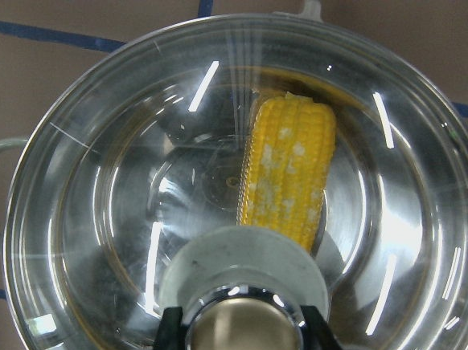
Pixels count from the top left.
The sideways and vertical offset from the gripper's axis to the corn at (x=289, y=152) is 32 mm right and 77 mm up.
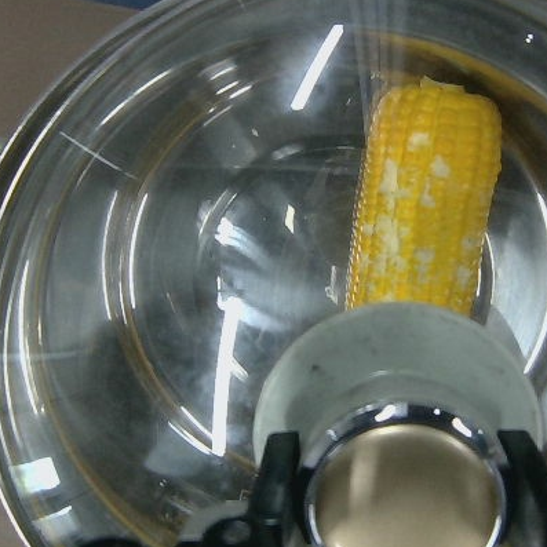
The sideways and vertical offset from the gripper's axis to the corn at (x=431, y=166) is 16 mm right and 77 mm up.
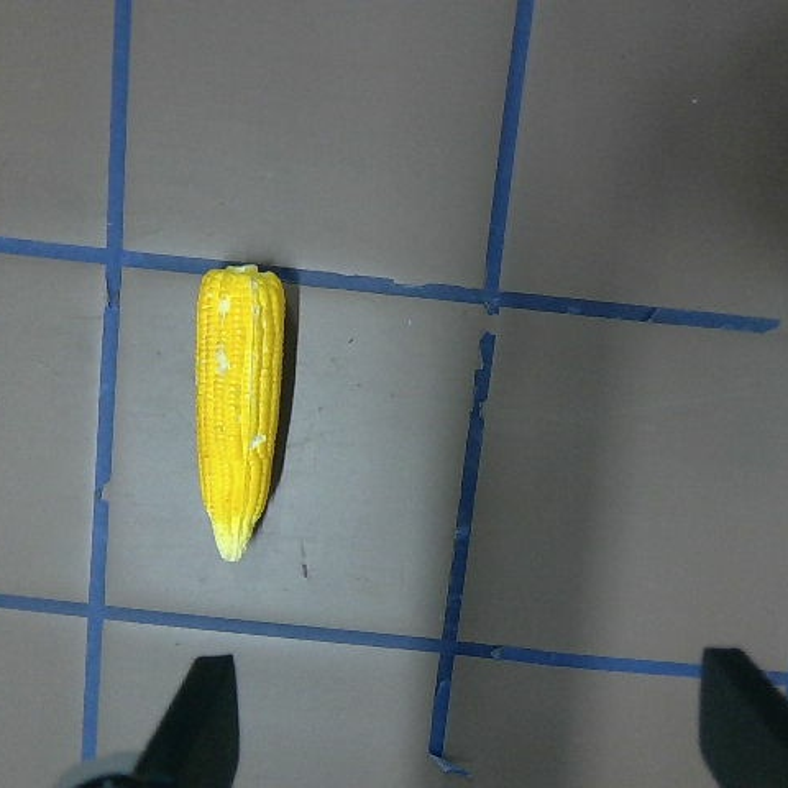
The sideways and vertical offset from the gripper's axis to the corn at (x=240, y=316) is 108 mm left and 74 mm up.
